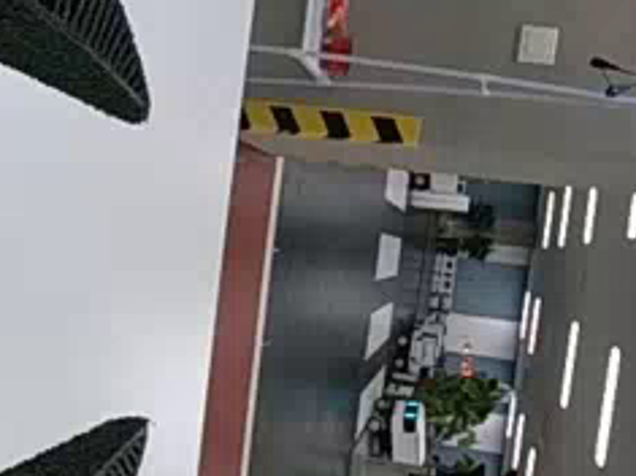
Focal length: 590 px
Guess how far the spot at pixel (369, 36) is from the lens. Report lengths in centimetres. 208 cm
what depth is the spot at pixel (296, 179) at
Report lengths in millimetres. 3533 mm
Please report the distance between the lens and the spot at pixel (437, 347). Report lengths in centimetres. 964 cm
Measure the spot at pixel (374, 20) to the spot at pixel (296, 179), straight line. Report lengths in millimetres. 1547 mm
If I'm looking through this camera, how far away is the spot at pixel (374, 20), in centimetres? 208 cm
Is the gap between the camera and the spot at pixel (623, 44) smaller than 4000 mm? yes
